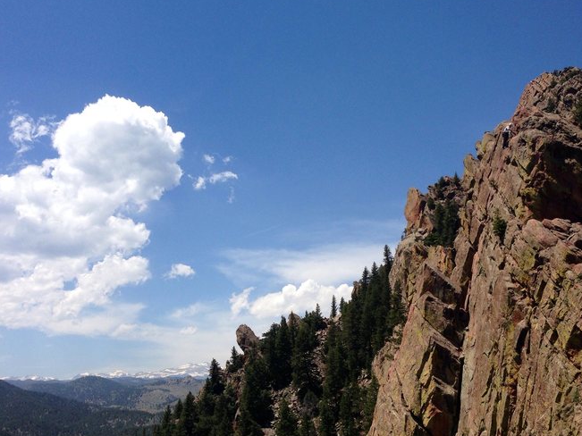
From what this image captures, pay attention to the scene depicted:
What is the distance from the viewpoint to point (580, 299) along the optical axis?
107ft

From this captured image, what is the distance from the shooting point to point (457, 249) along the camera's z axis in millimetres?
64488

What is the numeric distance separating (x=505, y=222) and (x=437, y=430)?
2354 centimetres

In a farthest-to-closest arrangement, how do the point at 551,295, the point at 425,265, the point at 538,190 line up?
the point at 425,265, the point at 538,190, the point at 551,295

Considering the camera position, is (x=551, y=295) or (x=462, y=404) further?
(x=462, y=404)

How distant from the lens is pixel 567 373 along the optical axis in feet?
104

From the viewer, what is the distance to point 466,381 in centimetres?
4810

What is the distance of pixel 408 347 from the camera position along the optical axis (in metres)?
57.6

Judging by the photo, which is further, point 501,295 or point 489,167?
point 489,167

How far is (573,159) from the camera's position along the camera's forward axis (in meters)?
42.2

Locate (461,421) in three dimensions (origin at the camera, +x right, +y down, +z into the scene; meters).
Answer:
(17.64, 20.94, 46.75)

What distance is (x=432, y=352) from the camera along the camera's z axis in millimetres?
51429

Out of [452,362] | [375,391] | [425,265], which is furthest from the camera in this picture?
[375,391]

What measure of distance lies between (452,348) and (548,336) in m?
18.3

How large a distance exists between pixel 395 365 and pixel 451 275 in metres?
14.4

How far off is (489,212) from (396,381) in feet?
79.0

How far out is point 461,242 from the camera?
63.1m

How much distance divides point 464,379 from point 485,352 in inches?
259

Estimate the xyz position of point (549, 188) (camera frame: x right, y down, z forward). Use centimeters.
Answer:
(2445, -282, 4221)

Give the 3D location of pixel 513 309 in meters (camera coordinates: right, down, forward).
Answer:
(19.86, 8.16, 40.07)

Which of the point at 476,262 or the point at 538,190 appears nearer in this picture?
the point at 538,190

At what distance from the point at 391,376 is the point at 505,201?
90.5ft

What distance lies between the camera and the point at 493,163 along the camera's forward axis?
55.9m
